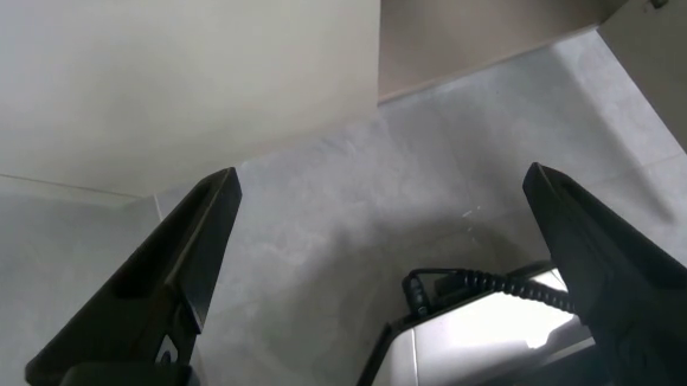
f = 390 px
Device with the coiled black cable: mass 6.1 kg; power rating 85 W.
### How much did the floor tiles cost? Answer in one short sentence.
The photo can't tell me what the floor tiles cost.

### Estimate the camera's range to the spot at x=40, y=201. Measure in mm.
It's about 456 millimeters away.

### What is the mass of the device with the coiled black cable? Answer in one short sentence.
Its mass is 6.1 kg.

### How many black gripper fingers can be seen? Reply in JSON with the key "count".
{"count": 2}

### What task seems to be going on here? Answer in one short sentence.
The gripper is open above the floor and not holding anything, so the exact task isn't clear.

